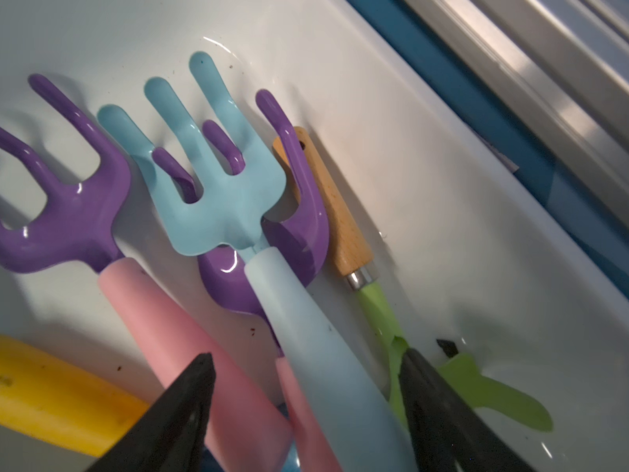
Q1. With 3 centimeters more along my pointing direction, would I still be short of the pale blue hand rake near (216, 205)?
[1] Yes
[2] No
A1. [1]

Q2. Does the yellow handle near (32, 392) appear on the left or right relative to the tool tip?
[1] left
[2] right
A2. [1]

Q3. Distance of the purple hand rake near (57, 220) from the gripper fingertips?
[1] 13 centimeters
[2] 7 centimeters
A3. [1]

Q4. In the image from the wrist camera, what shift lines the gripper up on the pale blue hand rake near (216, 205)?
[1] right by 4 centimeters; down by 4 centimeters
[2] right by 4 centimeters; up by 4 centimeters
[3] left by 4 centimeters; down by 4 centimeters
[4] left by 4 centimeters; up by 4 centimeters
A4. [4]

